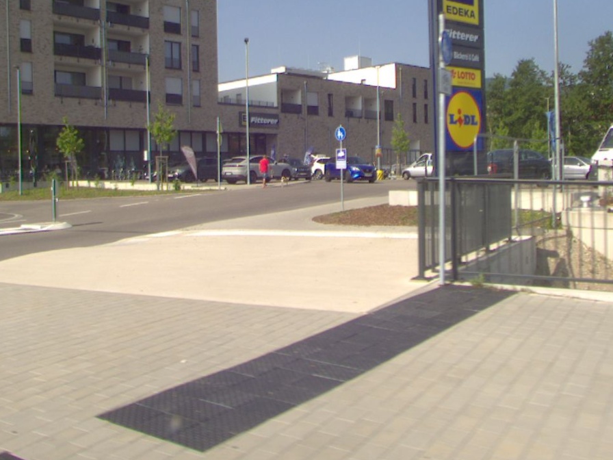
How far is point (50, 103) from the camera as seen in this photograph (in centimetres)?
5066

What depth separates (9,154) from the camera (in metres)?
56.5

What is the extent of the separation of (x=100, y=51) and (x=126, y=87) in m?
5.43

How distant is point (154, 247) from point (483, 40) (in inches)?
557

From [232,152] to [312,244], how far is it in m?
53.7

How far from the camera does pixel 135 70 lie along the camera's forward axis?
56740 millimetres

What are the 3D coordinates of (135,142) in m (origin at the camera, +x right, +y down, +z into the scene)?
(-15.20, -7.42, 58.57)

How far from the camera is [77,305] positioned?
25.3 feet

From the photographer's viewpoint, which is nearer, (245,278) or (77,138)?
(245,278)

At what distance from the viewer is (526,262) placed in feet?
45.1

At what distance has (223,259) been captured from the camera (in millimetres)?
12029

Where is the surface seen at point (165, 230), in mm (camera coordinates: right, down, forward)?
(-4364, 13, 20554)

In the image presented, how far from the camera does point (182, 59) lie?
195 ft

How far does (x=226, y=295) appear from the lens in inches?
328

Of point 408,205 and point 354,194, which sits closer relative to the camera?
point 408,205

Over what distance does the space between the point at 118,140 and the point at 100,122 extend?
3.59 m

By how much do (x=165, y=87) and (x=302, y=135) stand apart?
17.9 metres

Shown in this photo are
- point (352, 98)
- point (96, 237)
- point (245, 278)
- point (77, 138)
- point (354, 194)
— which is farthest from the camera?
point (352, 98)

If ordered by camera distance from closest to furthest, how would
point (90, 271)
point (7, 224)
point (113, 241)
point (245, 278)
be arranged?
point (245, 278), point (90, 271), point (113, 241), point (7, 224)

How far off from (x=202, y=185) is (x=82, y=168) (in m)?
10.6

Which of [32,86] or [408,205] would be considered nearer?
[408,205]

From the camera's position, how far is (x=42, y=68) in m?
50.0

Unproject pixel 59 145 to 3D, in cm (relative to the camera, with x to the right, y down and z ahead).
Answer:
(-1632, -536, 4345)
